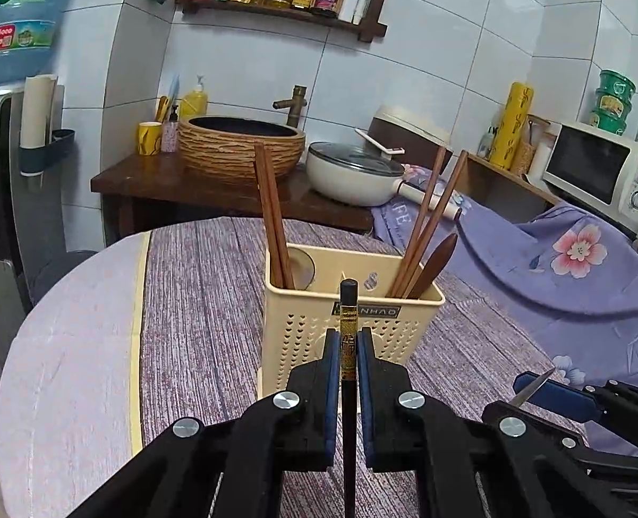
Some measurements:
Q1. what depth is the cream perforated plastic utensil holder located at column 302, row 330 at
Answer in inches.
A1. The cream perforated plastic utensil holder located at column 302, row 330 sits about 9.6 in away.

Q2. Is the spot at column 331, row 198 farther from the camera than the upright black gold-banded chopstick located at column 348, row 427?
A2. Yes

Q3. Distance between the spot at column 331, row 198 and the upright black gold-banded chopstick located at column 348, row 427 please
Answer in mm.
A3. That's roughly 815 mm.

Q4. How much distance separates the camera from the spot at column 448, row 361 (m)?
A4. Roughly 0.408 m.

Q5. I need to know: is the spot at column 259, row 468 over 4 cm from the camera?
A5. Yes

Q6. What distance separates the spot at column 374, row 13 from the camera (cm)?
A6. I'd estimate 92.0 cm.

